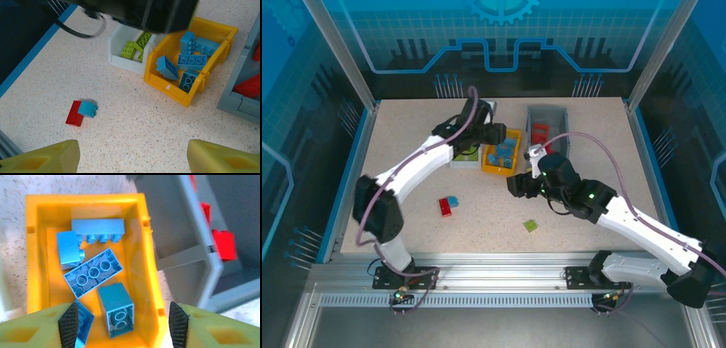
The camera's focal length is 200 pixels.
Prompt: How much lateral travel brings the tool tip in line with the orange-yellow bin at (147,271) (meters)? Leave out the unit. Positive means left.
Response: -0.023

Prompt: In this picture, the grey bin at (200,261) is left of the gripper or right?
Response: right

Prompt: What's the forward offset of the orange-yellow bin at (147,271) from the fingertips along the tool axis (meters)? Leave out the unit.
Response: 0.100

